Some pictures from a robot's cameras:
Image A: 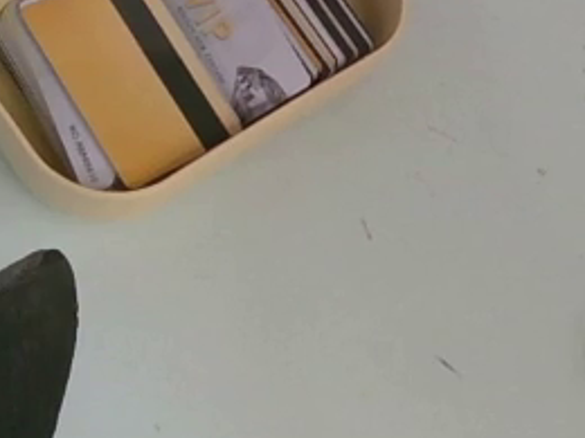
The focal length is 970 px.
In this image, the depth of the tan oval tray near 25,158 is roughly 14.4 in.
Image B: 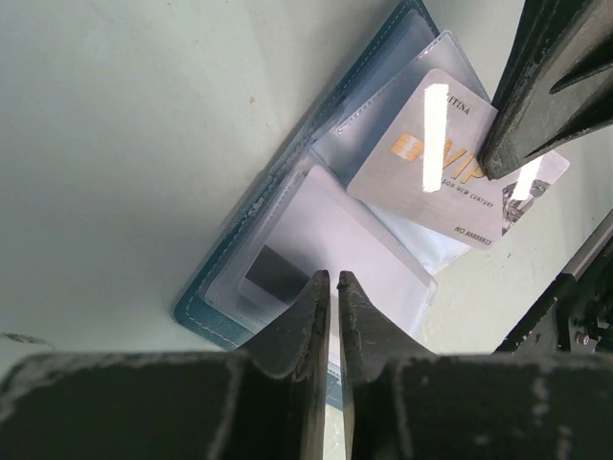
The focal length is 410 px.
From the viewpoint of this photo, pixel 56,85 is 4.4 in away.
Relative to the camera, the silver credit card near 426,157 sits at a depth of 6.0 in.
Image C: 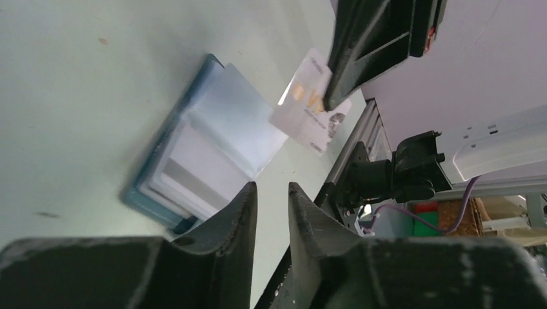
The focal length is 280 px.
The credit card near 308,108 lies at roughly 7.6 in from the camera.
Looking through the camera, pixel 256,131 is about 11.0 in away.
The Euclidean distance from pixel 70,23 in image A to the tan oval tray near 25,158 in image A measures 2.4 in.
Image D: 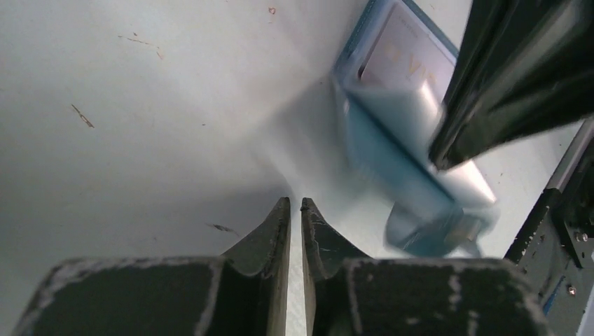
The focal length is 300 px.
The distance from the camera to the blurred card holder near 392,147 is 7.4 in.
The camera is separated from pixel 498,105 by 4.8 in.
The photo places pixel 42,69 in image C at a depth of 6.1 in.
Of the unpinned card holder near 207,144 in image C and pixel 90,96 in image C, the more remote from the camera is the unpinned card holder near 207,144 in image C.
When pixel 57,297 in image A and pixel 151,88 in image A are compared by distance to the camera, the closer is pixel 57,297 in image A.
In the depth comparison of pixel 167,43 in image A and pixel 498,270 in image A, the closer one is pixel 167,43 in image A.
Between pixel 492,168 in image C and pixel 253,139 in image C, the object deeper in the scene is pixel 492,168 in image C.
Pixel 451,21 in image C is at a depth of 22.1 in.
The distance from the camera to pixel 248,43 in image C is 12.6 in.
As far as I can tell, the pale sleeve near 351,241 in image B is 6.4 in from the camera.
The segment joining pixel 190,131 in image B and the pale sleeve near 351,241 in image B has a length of 2.8 in.
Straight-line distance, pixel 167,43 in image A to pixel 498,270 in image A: 7.4 in.
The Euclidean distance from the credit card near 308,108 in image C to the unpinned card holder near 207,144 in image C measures 3.5 in.
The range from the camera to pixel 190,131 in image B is 5.2 in.
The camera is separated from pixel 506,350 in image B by 10.7 in.
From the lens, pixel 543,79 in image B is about 5.1 in away.
